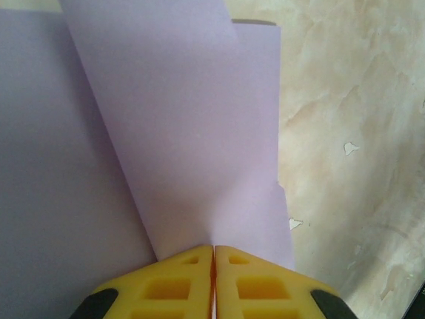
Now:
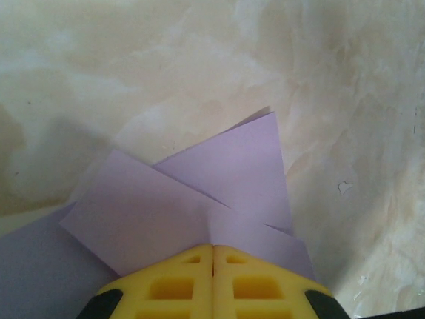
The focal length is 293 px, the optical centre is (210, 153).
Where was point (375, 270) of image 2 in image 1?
[371, 242]
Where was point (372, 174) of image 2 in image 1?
[378, 141]
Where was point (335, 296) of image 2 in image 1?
[330, 261]
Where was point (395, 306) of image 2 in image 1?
[385, 283]
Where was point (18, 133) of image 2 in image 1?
out of view
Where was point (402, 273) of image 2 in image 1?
[396, 250]
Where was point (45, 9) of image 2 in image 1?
out of view
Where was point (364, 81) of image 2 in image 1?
[380, 37]
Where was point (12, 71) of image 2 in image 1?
out of view
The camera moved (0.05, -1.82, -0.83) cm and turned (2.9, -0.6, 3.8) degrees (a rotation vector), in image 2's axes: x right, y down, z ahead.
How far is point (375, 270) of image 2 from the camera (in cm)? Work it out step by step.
Same point in image 1: (371, 242)
Lens distortion: small
Corrected for the turn = (371, 242) rotated by (-2.9, 0.6, -3.8) degrees = (384, 248)
Shift in y = 248 − 270 = -22 px
Pixels from centre = 248 − 153 = 95 px
Depth = (focal length × move down − pixels from centre × move ahead) ÷ shift = (293 × (-1.82) − 95 × (-0.83)) ÷ (-22) = (-533.26 − (-78.85)) ÷ (-22) = -454.41 ÷ (-22) = 20.7 cm
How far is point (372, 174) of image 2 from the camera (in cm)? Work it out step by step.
Same point in image 1: (378, 141)
Lens distortion: small
Corrected for the turn = (378, 141) rotated by (-2.9, 0.6, -3.8) degrees = (381, 145)
Shift in y = 145 − 174 = -29 px
Pixels from centre = 145 − 153 = -8 px
Depth = (focal length × move down − pixels from centre × move ahead) ÷ shift = (293 × (-1.82) − (-8) × (-0.83)) ÷ (-29) = (-533.26 − 6.64) ÷ (-29) = -539.9 ÷ (-29) = 18.6 cm
